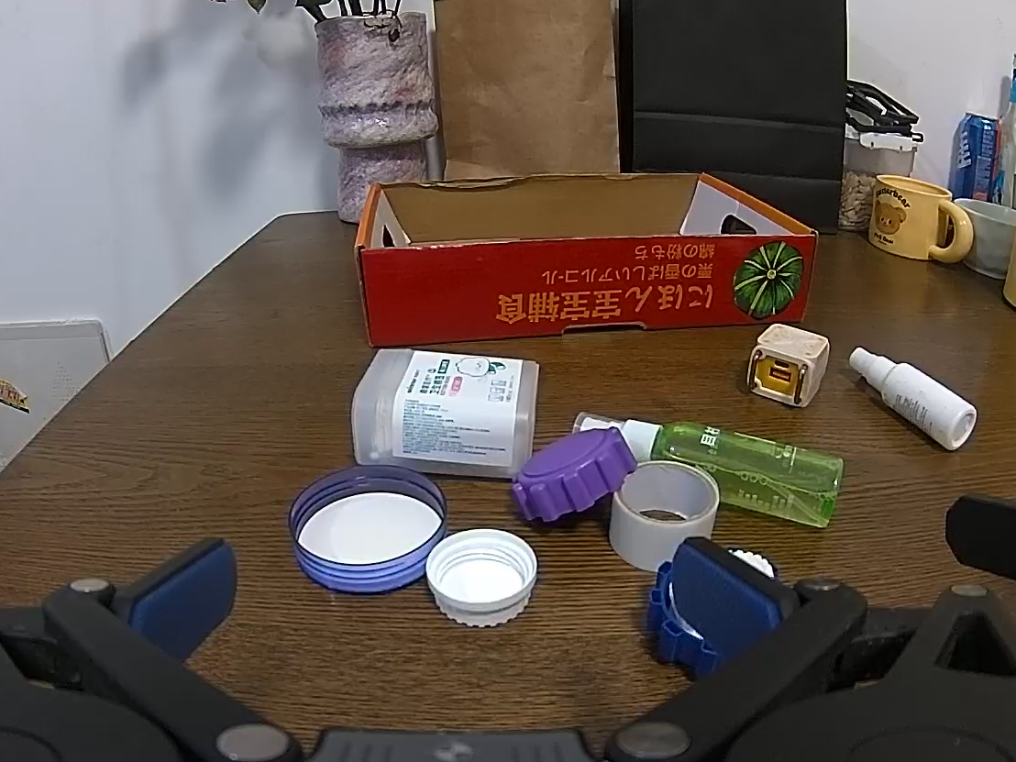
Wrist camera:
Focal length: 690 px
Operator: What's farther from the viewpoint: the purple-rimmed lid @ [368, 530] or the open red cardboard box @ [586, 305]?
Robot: The open red cardboard box is deeper.
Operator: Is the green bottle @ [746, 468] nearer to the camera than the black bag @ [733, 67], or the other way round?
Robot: The green bottle, I think.
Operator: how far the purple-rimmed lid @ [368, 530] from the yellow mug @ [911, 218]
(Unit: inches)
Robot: ~26.3 in
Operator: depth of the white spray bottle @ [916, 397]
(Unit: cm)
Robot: About 33.0 cm.
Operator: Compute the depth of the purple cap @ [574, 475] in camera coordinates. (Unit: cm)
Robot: 26.7 cm from the camera.
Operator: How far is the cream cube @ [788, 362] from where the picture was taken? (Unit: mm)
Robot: Close to 366 mm.
